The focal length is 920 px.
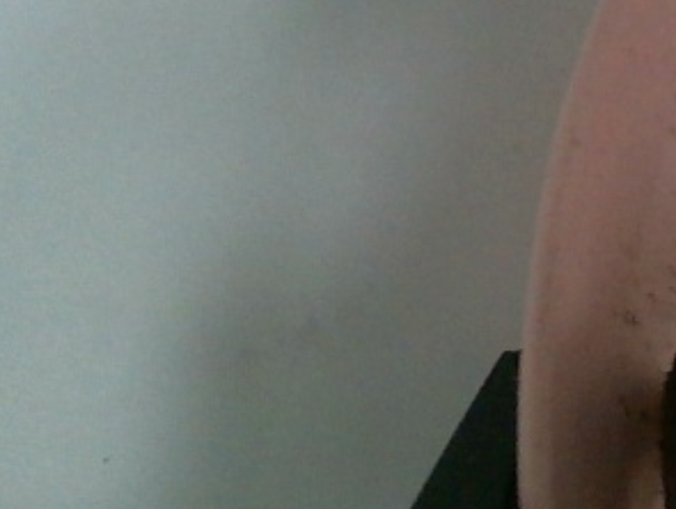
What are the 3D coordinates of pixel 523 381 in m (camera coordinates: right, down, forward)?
(0.016, 0.011, 0.080)

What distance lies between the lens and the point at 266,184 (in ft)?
0.38

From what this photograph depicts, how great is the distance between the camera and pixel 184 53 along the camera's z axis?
0.386 ft

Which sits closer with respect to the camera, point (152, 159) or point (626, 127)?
point (626, 127)

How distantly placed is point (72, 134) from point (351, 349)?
43mm

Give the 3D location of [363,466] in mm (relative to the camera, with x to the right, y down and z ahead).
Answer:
(3, 24, 109)

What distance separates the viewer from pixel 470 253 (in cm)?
11.3

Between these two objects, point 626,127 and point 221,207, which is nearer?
point 626,127

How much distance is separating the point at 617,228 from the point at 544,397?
0.02 metres

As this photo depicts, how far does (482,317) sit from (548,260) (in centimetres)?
3.0

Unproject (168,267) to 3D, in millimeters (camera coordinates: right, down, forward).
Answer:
(-20, 1, 114)

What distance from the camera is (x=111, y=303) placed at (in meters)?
0.11

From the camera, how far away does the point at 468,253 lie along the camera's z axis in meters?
0.11

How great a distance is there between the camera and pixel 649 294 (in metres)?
0.10

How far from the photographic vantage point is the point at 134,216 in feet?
0.38

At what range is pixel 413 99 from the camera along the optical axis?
11.6cm

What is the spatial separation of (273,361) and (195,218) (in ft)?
0.06

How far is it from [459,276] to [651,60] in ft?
0.12

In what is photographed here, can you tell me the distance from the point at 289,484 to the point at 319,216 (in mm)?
31

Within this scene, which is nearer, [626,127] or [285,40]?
[626,127]

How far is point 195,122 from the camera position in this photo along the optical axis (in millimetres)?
116
